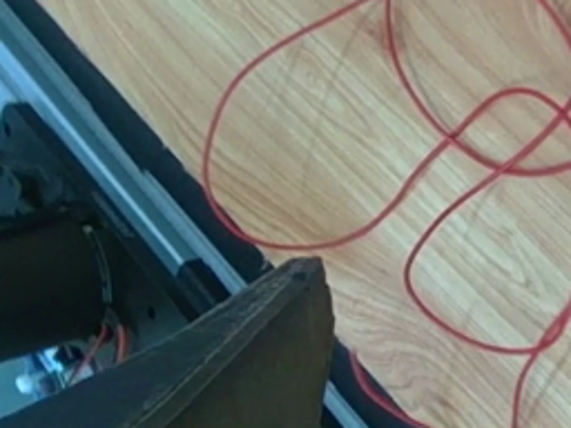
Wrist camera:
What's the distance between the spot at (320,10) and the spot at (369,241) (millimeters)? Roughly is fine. 89 mm
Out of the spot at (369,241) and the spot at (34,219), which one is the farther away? the spot at (34,219)
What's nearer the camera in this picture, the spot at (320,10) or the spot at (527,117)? the spot at (527,117)
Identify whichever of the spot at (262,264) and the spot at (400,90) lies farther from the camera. the spot at (262,264)
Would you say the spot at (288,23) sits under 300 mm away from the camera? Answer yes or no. no
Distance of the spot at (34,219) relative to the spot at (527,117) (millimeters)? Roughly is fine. 254 mm
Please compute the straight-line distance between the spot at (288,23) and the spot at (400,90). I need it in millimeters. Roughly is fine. 63 mm
